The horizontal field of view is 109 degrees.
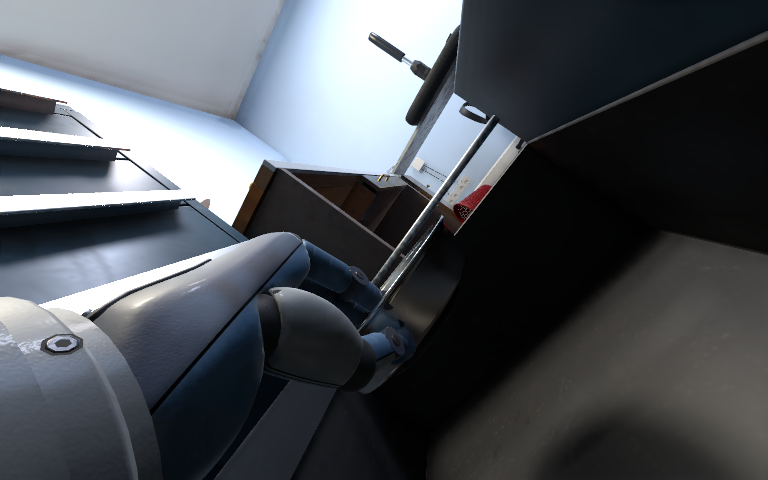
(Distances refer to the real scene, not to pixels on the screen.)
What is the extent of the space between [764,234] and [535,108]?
16.3cm

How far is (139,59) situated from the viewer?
72.73 inches

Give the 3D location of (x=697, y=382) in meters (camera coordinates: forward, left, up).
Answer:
(0.178, -0.203, -0.092)

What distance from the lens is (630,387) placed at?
21.2 centimetres

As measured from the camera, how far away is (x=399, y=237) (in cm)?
189.5

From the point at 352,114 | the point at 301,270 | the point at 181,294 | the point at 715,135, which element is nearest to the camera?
the point at 181,294

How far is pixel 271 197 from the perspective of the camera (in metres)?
0.51

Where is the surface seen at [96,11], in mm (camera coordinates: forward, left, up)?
(1542, 1610, 1280)

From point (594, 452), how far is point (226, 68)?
3.18 metres

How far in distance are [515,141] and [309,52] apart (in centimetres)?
203.0

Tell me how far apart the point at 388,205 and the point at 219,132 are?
67.31 inches

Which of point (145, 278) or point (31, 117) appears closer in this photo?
point (145, 278)

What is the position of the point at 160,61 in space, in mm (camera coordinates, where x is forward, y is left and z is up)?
(1959, 1591, 1270)

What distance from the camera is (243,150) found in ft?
7.42

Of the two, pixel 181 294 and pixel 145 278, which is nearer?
pixel 181 294

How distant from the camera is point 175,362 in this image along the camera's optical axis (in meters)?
0.05

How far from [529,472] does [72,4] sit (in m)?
2.59

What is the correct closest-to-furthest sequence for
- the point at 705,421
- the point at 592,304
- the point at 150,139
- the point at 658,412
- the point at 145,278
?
the point at 705,421, the point at 658,412, the point at 145,278, the point at 592,304, the point at 150,139

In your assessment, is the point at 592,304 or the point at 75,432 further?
the point at 592,304

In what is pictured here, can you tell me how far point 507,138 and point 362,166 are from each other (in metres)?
1.31

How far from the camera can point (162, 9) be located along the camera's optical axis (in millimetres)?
1787

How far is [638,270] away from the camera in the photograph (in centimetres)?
27.5

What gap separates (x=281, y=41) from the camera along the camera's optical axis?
8.478 feet
